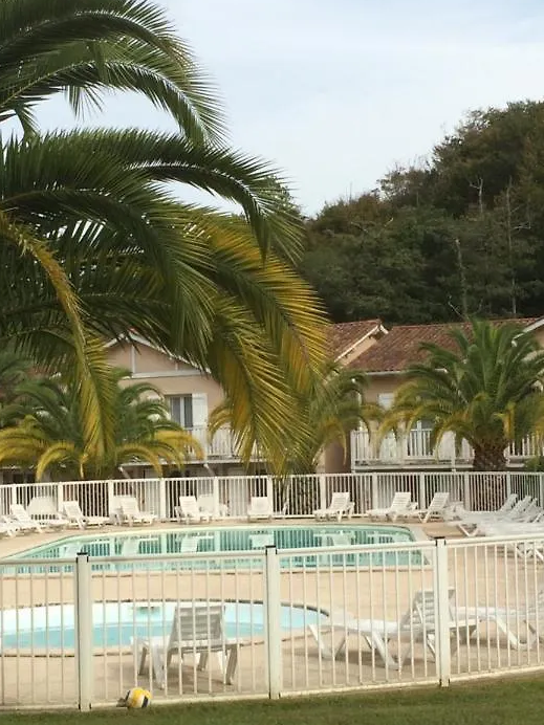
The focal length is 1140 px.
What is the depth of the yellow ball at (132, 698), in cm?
969.5
